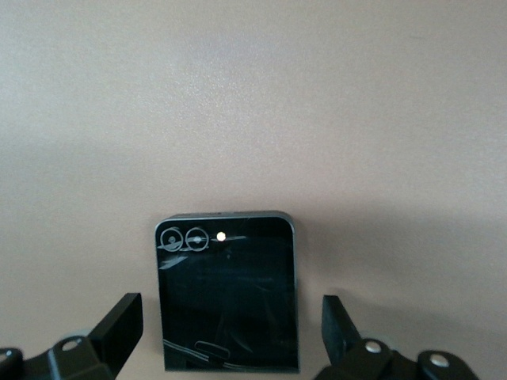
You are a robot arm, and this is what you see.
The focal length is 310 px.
how much the gripper must go left-right, up-down and front-back for touching the black phone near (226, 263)? Measure in inches.
=> Left 0.2 in; up 0.9 in; back 0.2 in
